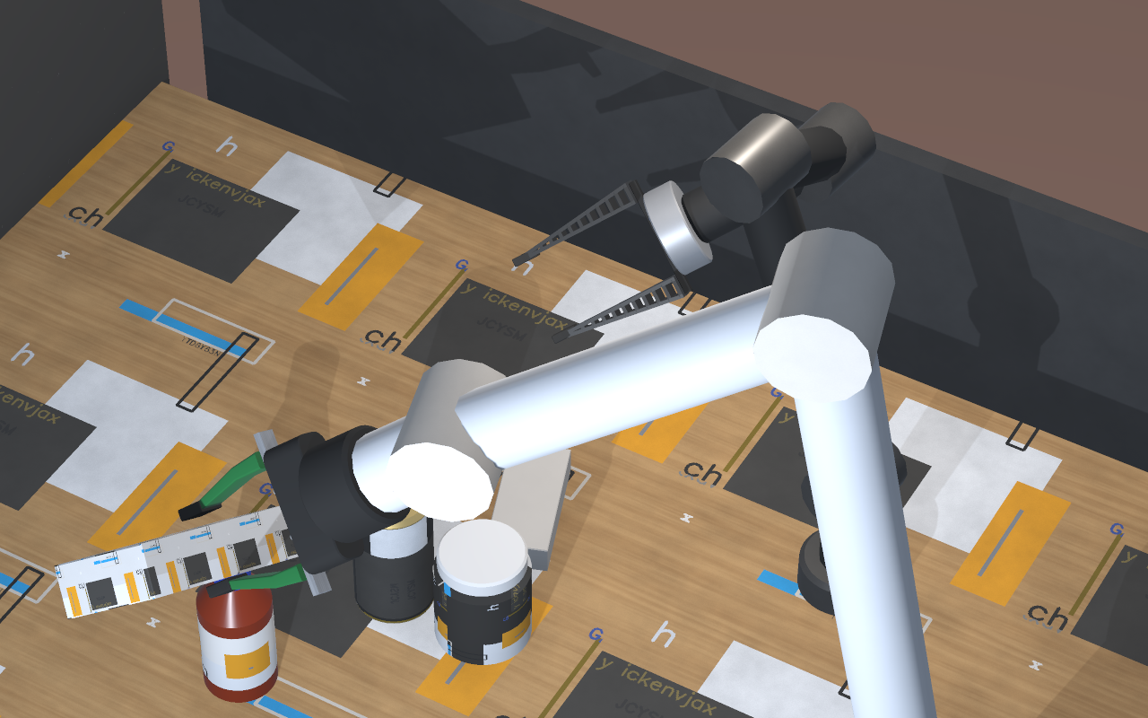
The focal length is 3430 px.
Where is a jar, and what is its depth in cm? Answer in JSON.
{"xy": [482, 592], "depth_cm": 270.8}
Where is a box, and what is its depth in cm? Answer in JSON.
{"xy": [174, 562], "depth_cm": 241.2}
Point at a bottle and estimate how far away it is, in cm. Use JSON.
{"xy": [238, 643], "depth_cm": 269.2}
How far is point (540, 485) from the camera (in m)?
2.88
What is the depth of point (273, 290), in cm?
308.2
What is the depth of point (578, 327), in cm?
287.5
